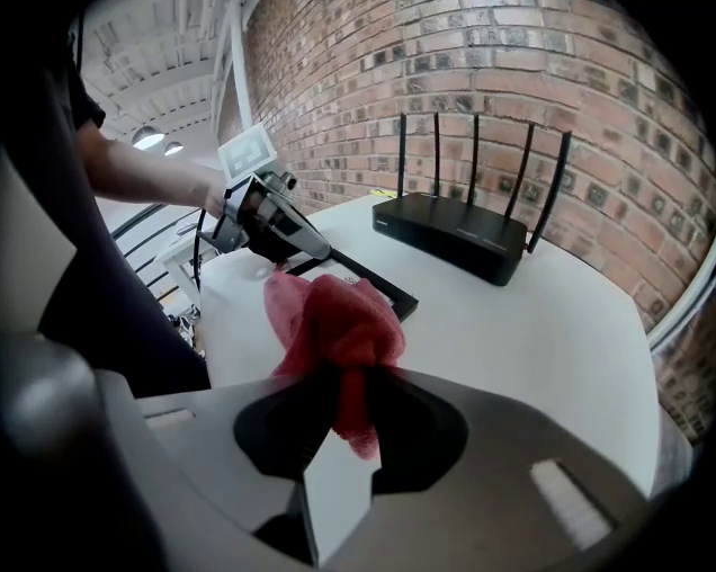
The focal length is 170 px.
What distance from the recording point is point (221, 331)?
0.559ft

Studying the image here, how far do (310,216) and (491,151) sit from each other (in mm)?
482

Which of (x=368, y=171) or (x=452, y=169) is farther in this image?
(x=368, y=171)

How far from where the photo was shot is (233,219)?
16.4 centimetres

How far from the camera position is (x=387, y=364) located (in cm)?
10.5

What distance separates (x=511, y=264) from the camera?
0.525 feet

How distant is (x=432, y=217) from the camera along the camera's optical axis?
244 millimetres

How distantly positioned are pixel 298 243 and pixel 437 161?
356mm

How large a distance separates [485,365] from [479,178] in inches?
17.48

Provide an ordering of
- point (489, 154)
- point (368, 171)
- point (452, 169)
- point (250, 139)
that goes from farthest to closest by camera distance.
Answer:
point (368, 171) > point (452, 169) > point (489, 154) > point (250, 139)

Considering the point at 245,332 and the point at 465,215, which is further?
the point at 465,215

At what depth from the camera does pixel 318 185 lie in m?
0.874

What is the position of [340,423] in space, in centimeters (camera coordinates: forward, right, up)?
(9.2, -1.1, -8.9)

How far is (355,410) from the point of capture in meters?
0.093

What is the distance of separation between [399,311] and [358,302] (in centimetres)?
7.0

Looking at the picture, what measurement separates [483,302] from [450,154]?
41.8 cm

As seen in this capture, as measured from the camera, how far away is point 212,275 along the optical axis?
0.854ft

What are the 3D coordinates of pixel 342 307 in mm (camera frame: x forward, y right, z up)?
(102, -9, -13)

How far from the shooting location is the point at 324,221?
377 mm

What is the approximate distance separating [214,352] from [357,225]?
0.323m

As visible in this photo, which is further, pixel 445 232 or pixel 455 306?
pixel 445 232

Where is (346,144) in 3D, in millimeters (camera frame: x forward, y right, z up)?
(573, -48, 584)

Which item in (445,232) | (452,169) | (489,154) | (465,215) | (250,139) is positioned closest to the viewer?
(250,139)
